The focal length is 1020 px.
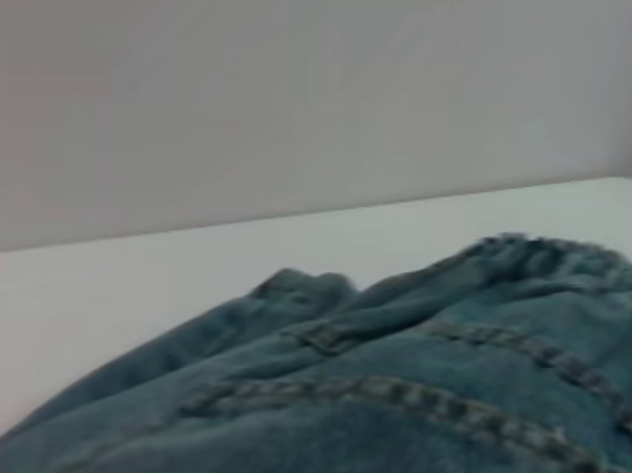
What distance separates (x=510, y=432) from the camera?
9.86 inches

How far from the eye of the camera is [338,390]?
0.268 meters

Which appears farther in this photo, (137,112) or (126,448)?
(137,112)

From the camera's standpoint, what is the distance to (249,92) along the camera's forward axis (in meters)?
0.478

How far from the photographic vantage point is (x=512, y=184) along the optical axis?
65.9 centimetres

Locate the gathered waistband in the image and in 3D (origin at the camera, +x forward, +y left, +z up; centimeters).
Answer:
[581, 266], at (33.7, -8.7, -1.0)

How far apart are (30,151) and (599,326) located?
0.772ft

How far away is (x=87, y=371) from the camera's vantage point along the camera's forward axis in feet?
1.149

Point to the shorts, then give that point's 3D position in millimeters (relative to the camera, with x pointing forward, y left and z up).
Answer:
[430,463], at (244, -27, -54)

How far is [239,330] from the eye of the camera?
1.129 feet

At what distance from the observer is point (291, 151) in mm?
513

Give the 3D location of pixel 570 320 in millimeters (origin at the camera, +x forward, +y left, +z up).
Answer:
(300, -74, -24)

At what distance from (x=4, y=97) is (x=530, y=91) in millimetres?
350

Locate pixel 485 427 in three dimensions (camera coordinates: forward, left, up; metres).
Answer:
(0.252, -0.041, -0.046)

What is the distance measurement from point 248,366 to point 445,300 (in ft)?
0.229

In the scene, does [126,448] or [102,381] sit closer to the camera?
[126,448]

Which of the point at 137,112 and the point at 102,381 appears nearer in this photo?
the point at 102,381

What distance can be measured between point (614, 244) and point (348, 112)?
7.10 inches

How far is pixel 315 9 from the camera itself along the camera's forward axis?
0.485 m
